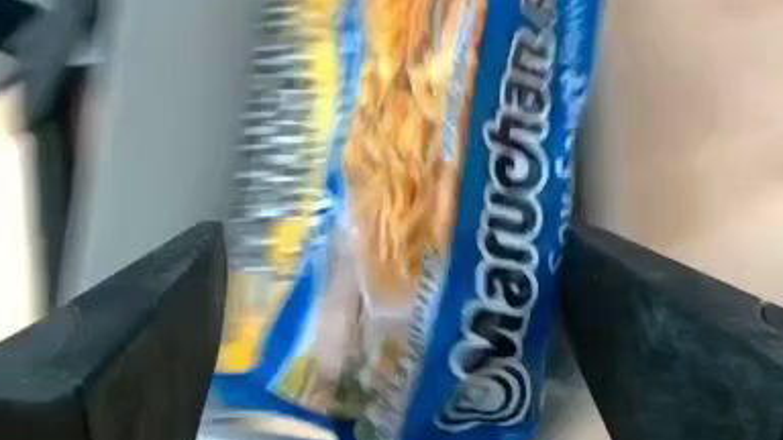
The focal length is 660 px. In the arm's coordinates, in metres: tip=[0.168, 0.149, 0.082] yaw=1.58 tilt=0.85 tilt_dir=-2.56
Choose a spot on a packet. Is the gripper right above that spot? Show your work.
Packet: pixel (429, 27)
Spot straight below the gripper: (392, 257)
Error right in the picture ~ 0.010 m
Error up in the picture ~ 0.039 m
Picture right, in the arm's axes = (cos(yaw), sin(yaw)) = (cos(1.58), sin(1.58)) = (-0.009, 1.000)
Picture up, in the arm's axes = (-sin(yaw), cos(yaw)) = (-1.000, -0.009)
Move = error right * picture right + error up * picture up = 0.010 * (-0.009, 1.000) + 0.039 * (-1.000, -0.009) = (-0.039, 0.010) m
Goal = tip + move = (0.168, 0.149) + (-0.039, 0.010) = (0.129, 0.159) m
Distance to move = sqrt((-0.039)**2 + 0.010**2) = 0.040 m
Lined up (within 0.02 m)? 0.040 >= 0.02, so no
